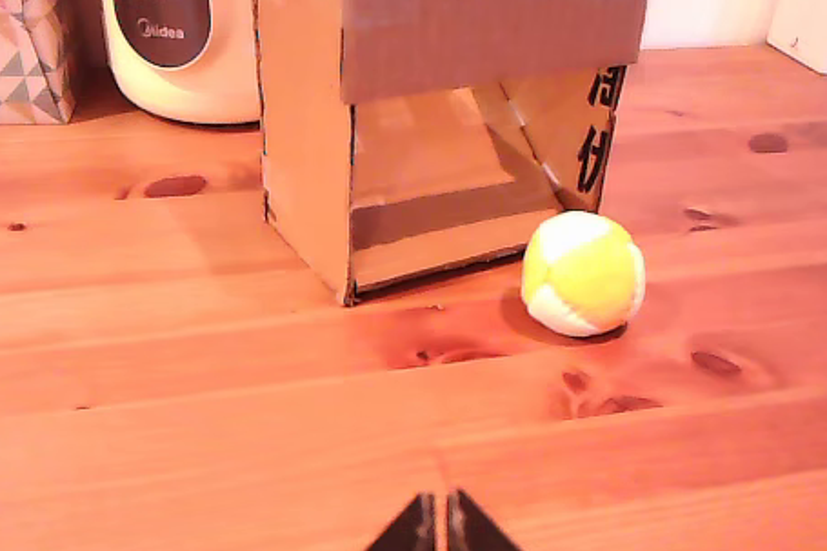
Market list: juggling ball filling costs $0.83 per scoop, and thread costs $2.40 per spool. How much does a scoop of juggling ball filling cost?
$0.83 per scoop

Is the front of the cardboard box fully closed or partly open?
It is partly open, with a gap at the lower front.

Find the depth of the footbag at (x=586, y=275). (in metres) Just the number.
0.366

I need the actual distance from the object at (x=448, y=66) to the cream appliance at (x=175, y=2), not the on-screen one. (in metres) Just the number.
0.228

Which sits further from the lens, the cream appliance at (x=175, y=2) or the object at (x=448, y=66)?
cream appliance

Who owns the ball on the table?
The photo can't show that.

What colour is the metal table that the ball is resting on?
The table isn't metal; it's wood with an orange-pink look.

